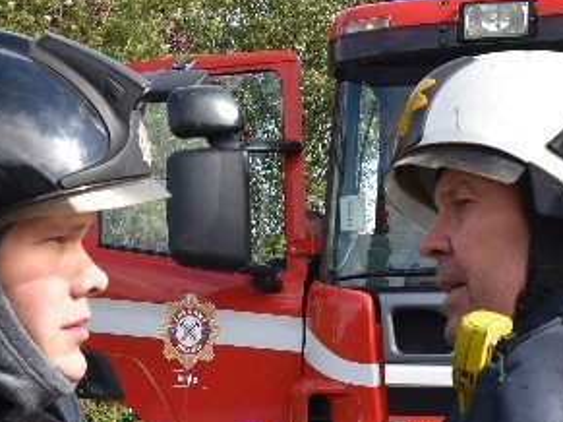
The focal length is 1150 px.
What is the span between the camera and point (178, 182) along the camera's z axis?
4270 mm

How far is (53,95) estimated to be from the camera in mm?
1577

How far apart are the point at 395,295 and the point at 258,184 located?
862 mm

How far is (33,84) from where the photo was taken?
1571 millimetres

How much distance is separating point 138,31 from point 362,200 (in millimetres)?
8618

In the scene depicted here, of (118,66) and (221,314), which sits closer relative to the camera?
(118,66)

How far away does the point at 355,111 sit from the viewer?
4441 mm

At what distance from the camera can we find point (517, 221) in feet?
6.04

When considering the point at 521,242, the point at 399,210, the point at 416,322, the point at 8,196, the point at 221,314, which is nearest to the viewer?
the point at 8,196

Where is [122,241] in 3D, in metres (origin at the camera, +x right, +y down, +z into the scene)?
(-0.71, 0.14, 5.22)

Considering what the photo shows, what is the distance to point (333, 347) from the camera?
422cm

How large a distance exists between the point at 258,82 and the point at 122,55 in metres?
8.02

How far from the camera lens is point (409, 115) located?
207 cm

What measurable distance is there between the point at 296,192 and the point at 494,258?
2.93 metres

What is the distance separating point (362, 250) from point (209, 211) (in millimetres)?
584

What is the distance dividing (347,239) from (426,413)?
74cm

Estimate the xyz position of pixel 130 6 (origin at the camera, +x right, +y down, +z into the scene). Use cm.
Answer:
(-158, -214, 1258)

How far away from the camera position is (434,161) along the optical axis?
6.23 ft

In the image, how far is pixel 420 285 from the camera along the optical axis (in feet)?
13.5

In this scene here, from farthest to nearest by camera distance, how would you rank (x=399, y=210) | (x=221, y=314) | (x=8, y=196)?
1. (x=221, y=314)
2. (x=399, y=210)
3. (x=8, y=196)

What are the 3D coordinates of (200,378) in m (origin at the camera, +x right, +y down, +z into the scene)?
(-0.34, 0.71, 4.89)

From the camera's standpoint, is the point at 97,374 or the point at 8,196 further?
the point at 97,374

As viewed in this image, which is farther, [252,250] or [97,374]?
[252,250]
